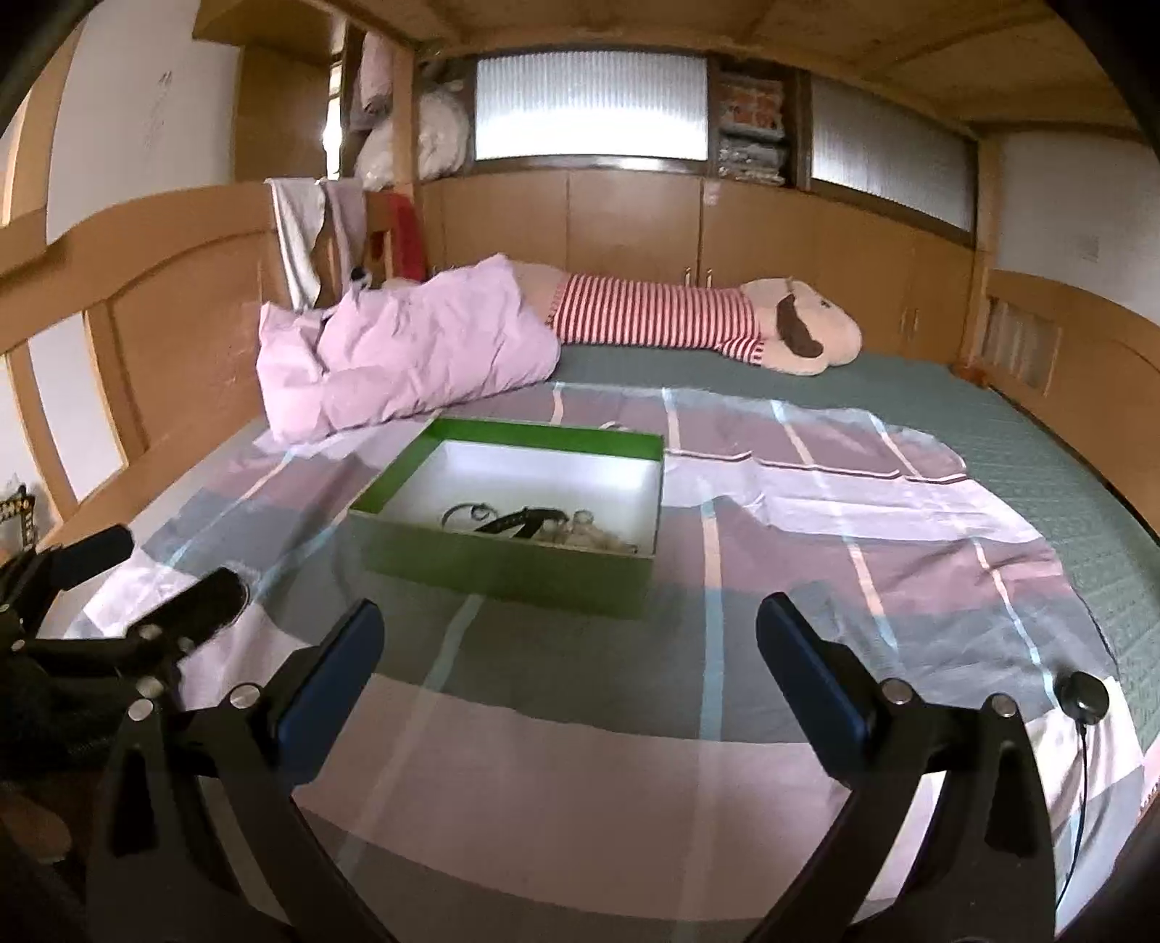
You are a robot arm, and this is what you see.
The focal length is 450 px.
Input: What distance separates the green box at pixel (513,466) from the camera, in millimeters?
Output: Roughly 544 mm
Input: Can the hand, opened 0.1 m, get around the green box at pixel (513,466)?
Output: No
